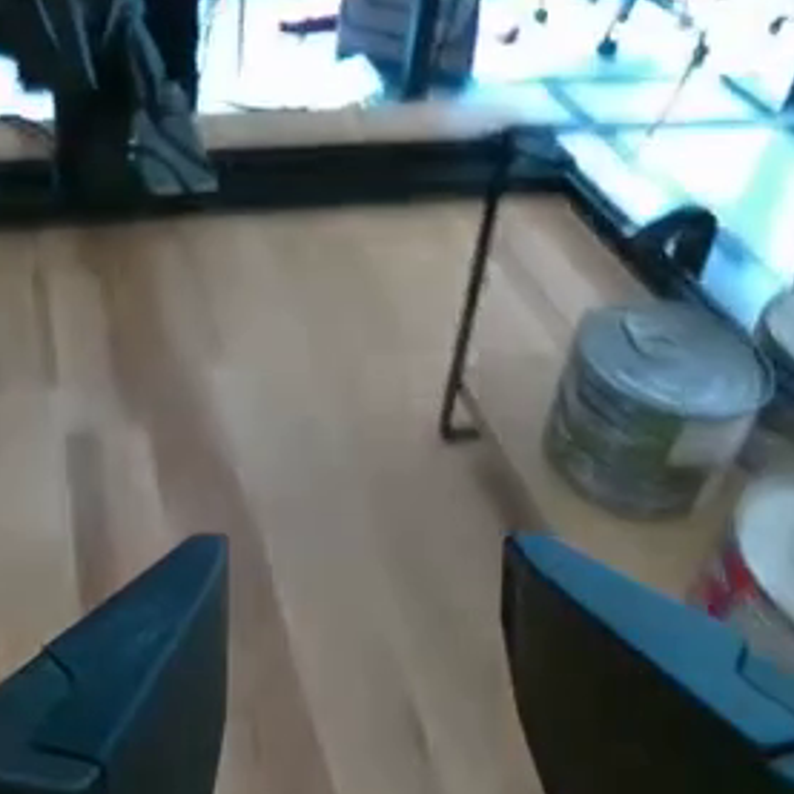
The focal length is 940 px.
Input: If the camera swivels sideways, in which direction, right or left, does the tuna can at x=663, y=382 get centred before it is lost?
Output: Right
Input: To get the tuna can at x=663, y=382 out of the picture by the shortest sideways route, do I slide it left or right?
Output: Right
